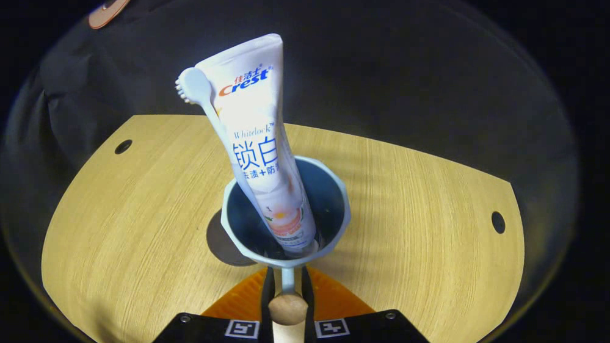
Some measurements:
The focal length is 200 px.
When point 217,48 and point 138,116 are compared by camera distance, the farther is point 138,116.
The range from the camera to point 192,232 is 193 mm.
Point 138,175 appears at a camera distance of 246 mm.
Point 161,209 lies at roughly 210 mm from the camera.
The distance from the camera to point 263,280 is 110 mm.
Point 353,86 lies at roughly 264 mm from the camera.
